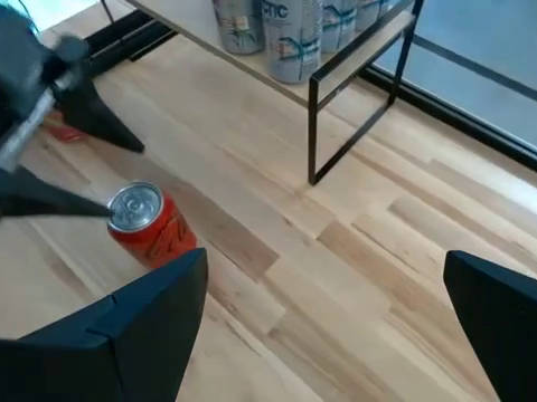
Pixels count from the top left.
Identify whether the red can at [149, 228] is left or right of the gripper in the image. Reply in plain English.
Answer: I'm going with left.
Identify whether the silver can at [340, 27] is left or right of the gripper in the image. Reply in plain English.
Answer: I'm going with right.
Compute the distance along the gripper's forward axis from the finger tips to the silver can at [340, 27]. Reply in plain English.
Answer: Roughly 0.321 m ahead of the tips.
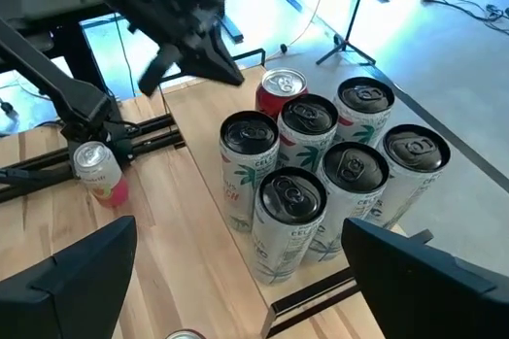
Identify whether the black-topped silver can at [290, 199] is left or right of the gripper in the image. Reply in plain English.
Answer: I'm going with right.
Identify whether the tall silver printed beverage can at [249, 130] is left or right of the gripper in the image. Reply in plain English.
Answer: I'm going with right.
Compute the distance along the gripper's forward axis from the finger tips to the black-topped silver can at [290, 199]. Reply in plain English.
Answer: Roughly 0.130 m ahead of the tips.
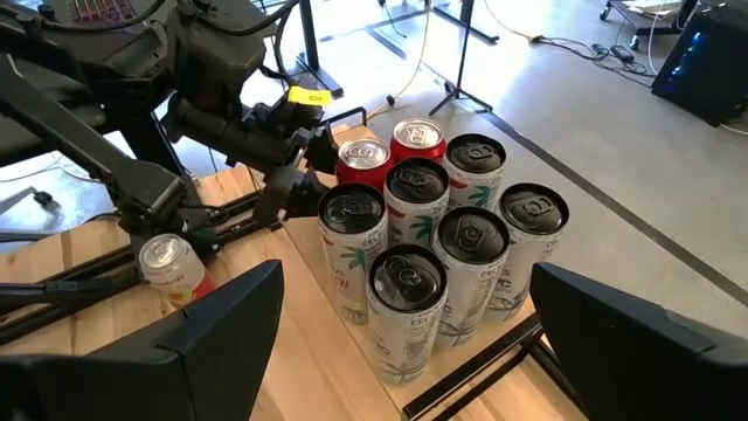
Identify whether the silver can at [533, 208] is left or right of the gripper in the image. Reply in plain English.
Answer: I'm going with right.
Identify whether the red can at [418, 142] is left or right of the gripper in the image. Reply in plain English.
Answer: I'm going with right.
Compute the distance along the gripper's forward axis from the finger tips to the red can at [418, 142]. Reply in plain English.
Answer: Roughly 0.310 m ahead of the tips.
